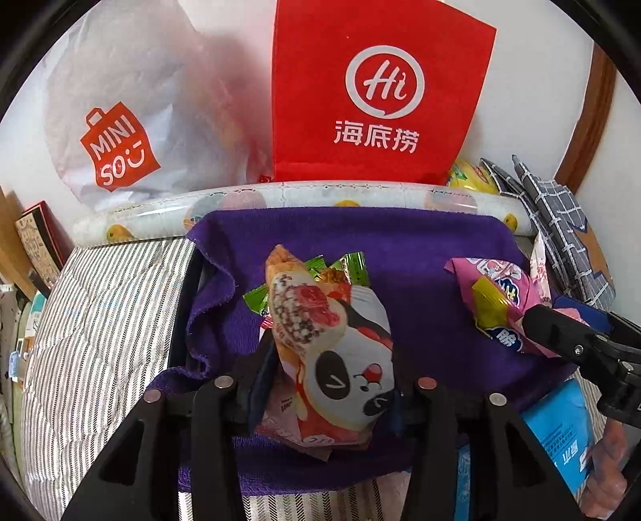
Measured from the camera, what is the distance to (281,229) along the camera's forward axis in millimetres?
219

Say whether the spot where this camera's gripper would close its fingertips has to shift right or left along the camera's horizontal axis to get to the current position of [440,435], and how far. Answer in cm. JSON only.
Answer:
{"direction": "right", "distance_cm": 3.1}

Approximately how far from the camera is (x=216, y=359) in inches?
5.47

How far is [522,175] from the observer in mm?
271

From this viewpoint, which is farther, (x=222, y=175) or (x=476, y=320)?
(x=222, y=175)

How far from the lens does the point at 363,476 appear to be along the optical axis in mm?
87

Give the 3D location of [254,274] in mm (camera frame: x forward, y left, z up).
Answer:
(202, 59, -2)

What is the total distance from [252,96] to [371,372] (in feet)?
1.121

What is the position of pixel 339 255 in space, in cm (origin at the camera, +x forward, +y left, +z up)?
(22.4, -1.3, 1.6)

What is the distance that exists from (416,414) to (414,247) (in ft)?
0.657

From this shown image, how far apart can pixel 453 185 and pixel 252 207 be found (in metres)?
0.266

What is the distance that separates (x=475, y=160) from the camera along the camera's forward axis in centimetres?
37.1

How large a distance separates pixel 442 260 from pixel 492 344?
100 mm

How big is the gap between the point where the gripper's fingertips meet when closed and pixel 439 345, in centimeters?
10.0

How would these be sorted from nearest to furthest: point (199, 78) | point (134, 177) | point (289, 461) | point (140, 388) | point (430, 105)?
point (289, 461) < point (140, 388) < point (199, 78) < point (134, 177) < point (430, 105)

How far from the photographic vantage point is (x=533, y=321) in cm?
9.5

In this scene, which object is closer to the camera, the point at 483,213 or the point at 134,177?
the point at 134,177

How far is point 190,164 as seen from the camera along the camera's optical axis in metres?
0.201

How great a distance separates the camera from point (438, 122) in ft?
0.720

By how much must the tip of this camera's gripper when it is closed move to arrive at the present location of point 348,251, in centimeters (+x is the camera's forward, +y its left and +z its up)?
(9.8, -2.2, 5.5)

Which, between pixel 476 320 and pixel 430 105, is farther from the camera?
pixel 430 105

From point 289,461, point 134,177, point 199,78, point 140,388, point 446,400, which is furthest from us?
point 134,177

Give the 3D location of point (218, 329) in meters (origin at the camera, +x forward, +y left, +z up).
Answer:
(0.159, 0.075, -0.040)

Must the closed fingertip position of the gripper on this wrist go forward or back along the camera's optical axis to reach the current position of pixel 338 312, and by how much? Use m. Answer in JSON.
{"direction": "back", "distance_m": 0.052}

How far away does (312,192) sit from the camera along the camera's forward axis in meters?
0.222

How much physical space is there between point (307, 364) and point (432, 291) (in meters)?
0.168

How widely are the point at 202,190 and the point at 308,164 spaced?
0.120m
